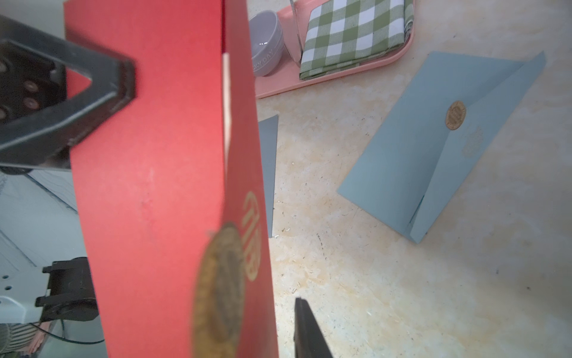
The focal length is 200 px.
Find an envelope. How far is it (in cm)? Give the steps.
Location: (414, 166)
Edges: (402, 95), (482, 152)
Apparent span = sqrt((482 - 402)**2 + (152 - 95)**2) = 98 px
Actual span ~ 11.2 cm
Distance = focal length * actual span / apparent span = 200 * 11.2 / 98 = 22.9 cm
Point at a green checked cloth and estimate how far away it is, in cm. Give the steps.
Location: (356, 30)
Edges: (306, 39), (406, 39)
Apparent span = 406 - 306 = 100 px
Actual span ~ 16.6 cm
Distance = focal length * actual span / apparent span = 200 * 16.6 / 100 = 33.2 cm
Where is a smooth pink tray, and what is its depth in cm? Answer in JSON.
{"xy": [283, 80], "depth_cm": 39.2}
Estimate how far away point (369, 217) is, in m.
0.249
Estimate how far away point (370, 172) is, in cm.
26.4
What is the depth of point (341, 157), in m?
0.290
